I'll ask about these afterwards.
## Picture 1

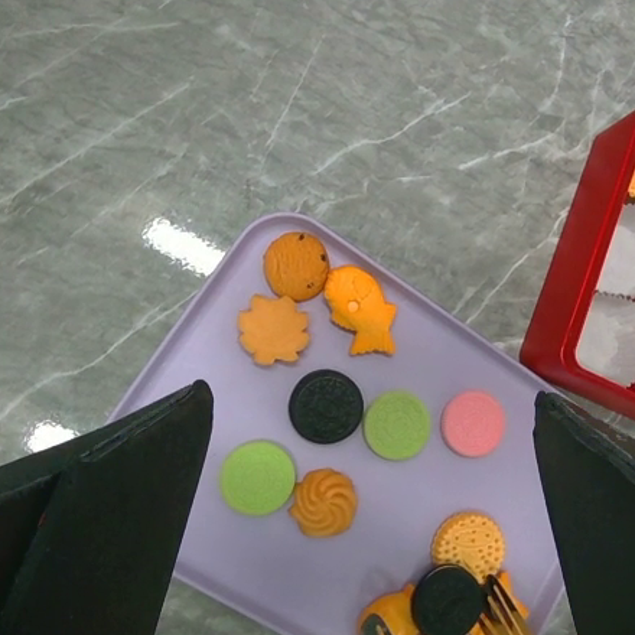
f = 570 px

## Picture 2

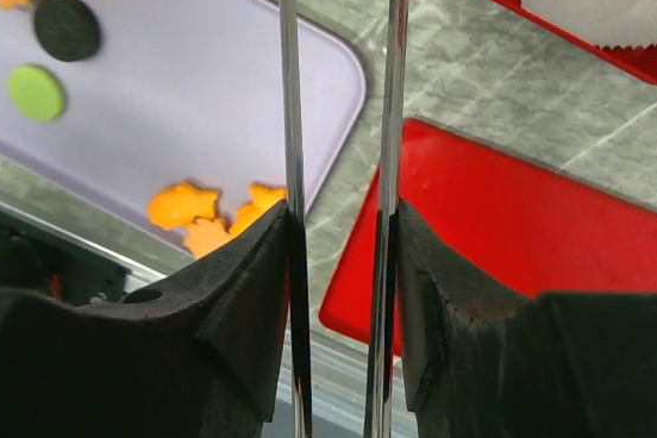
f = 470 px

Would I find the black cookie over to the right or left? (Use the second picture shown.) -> left
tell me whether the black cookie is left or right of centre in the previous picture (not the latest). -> right
